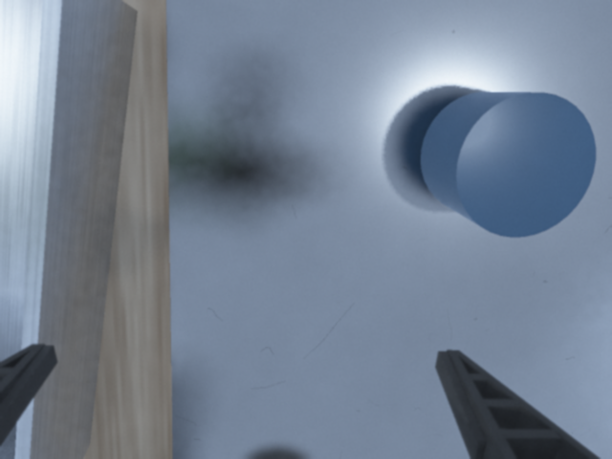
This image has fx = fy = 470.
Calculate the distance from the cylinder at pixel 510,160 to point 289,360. roughly 151 mm
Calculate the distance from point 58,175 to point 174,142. roughly 78 mm
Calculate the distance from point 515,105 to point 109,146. roughly 164 mm
